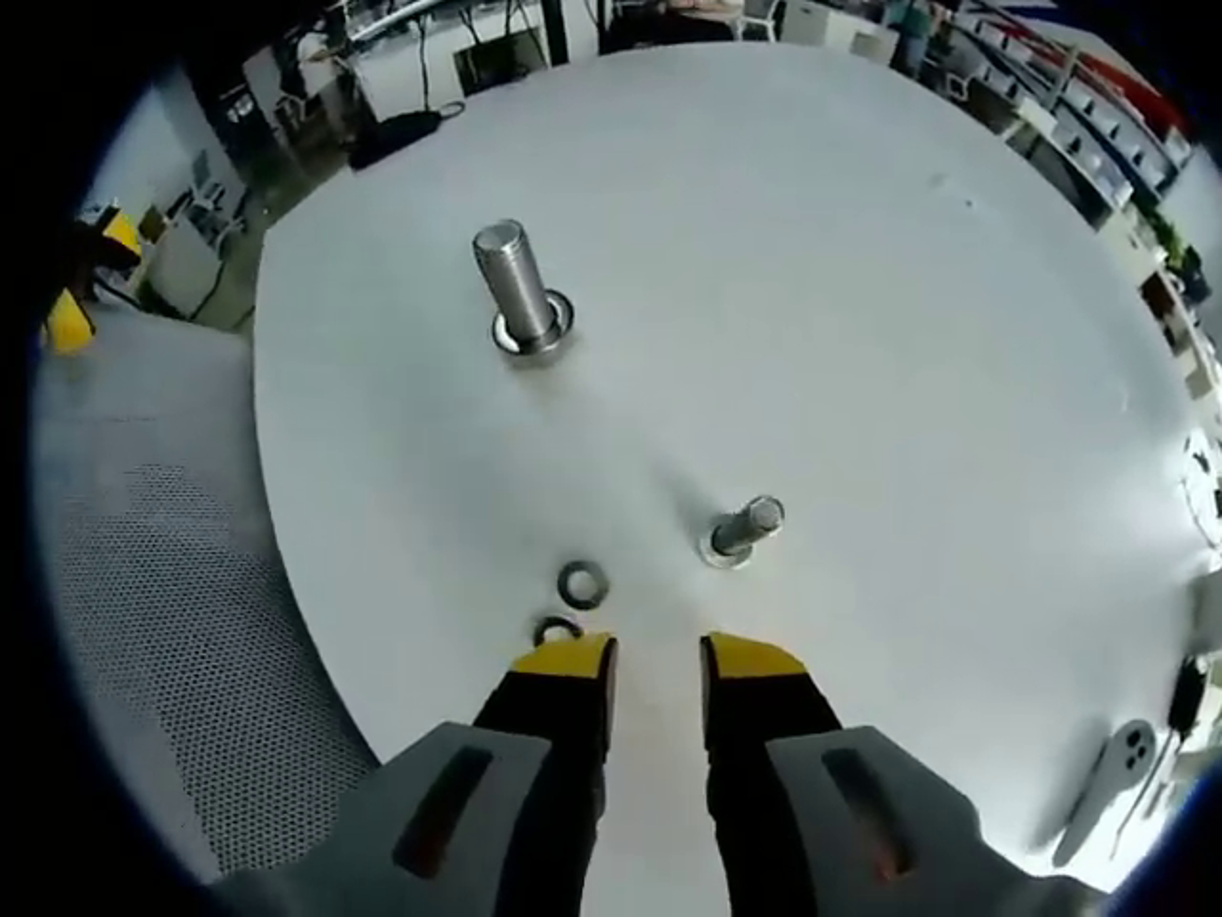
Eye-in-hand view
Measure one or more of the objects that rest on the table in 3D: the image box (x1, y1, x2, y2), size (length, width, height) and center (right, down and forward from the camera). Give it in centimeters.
- silver metal bolt: [472, 220, 573, 355], [3.4, 2.1, 6.7], [-3.4, -5.9, 14.7] cm

